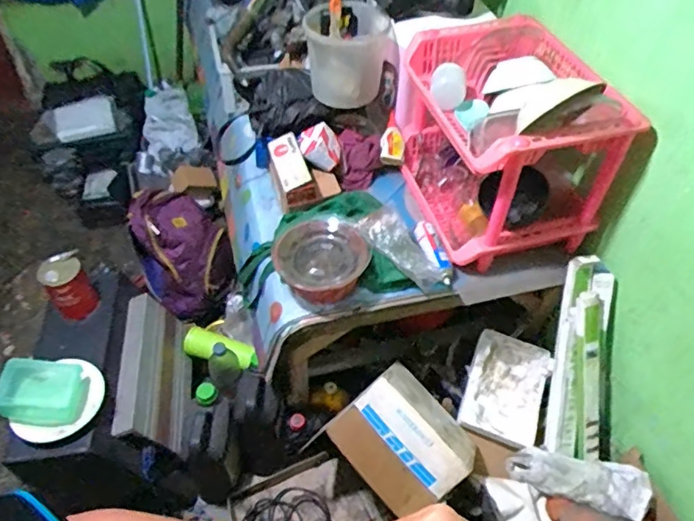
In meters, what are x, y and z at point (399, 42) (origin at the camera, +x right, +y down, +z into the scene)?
(0.128, -0.529, 1.289)

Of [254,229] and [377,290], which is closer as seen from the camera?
[377,290]

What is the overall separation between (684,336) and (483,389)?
0.450 meters

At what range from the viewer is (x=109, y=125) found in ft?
7.313

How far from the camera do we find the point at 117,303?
147.9cm

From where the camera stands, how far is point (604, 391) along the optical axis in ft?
4.159

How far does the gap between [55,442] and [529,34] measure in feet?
4.463

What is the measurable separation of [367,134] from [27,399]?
3.362 ft

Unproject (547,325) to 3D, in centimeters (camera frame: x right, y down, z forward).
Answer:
(52.0, 16.8, 139.8)

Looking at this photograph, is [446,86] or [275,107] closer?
[446,86]

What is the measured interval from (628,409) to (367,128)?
0.924 metres

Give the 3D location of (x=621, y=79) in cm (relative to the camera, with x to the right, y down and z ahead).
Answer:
(53.8, -35.5, 105.8)

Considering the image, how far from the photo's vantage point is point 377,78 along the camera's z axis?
4.311 feet

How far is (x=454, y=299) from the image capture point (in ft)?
3.860

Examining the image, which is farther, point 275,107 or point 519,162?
point 275,107

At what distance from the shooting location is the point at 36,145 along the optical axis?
224.6 cm

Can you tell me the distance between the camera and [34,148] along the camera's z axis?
7.700 ft

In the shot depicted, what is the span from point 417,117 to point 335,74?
25.1cm

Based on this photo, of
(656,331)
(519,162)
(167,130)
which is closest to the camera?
(519,162)

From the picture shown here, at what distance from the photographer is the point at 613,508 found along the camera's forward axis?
3.807ft

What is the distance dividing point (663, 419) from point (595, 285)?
307 mm

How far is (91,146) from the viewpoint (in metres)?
2.236

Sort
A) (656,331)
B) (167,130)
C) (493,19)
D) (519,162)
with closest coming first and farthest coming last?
(519,162) → (656,331) → (493,19) → (167,130)
